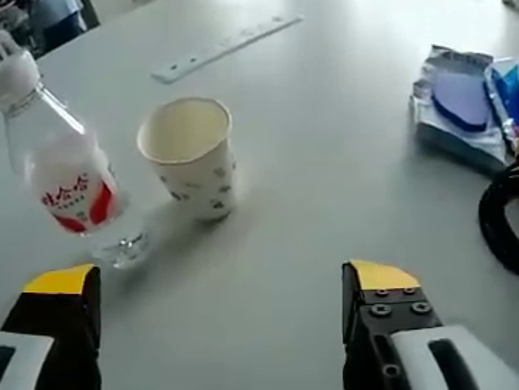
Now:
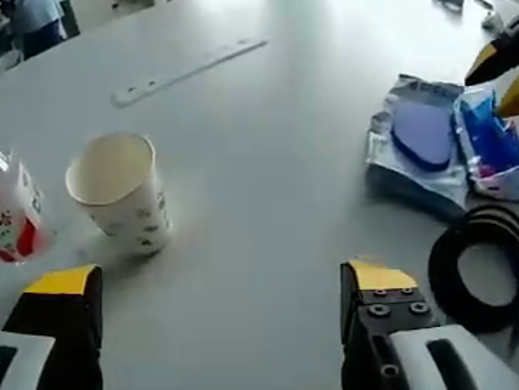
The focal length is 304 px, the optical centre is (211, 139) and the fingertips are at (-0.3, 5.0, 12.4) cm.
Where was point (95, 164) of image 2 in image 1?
[169, 124]
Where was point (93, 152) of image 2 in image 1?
[164, 115]
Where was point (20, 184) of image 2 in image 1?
[96, 147]
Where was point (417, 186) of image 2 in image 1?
[462, 143]
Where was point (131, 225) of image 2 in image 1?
[207, 186]
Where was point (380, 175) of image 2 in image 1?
[429, 133]
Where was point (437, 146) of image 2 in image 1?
[475, 110]
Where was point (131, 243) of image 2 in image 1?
[203, 206]
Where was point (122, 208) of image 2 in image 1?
[200, 167]
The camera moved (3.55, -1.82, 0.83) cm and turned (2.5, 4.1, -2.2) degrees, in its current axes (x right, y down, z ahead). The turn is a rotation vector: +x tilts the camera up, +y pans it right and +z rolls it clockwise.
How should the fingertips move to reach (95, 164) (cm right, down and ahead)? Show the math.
In image 1: (169, 124)
Lens distortion: too large to triangulate
Estimated depth: about 22.2 cm
Right of the camera: about -9.0 cm
Down from the camera: about 1.9 cm
Offset = (right, down, depth) - fingertips = (-9.0, 1.9, 22.2) - (-0.3, 5.0, 12.4) = (-8.7, -3.1, 9.8) cm
Between the fingers? no
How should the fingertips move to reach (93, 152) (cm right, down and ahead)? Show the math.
In image 1: (164, 115)
Lens distortion: too large to triangulate
Estimated depth: about 22.2 cm
Right of the camera: about -9.1 cm
Down from the camera: about 1.0 cm
Offset = (right, down, depth) - fingertips = (-9.1, 1.0, 22.2) - (-0.3, 5.0, 12.4) = (-8.8, -4.0, 9.8) cm
Between the fingers? no
